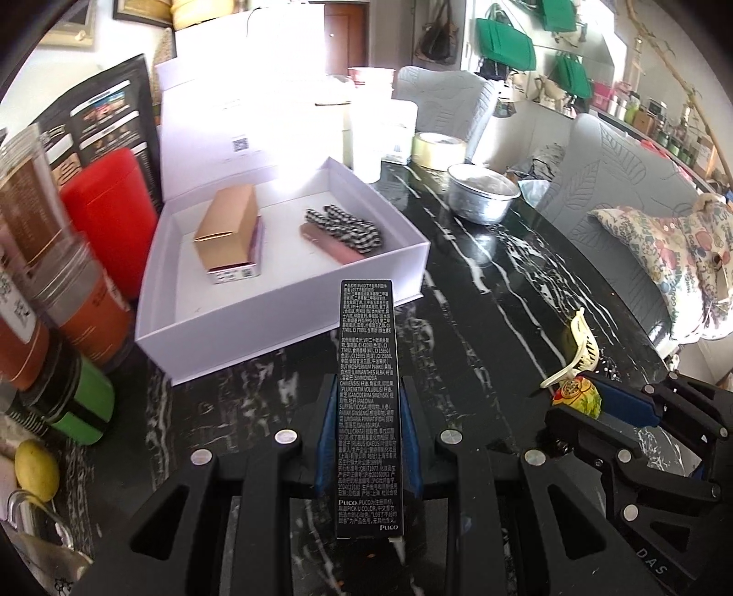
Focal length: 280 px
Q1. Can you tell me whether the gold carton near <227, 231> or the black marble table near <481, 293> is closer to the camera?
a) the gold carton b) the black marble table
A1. a) the gold carton

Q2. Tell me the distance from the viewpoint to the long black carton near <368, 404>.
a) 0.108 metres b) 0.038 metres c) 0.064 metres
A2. a) 0.108 metres

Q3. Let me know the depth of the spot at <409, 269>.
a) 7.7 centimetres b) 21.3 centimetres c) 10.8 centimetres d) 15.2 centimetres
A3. b) 21.3 centimetres

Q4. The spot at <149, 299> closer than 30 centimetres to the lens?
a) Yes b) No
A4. a) Yes

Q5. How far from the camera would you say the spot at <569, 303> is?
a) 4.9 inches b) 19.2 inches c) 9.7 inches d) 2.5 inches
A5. c) 9.7 inches

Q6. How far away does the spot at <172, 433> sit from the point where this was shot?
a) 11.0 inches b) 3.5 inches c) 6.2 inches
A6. c) 6.2 inches

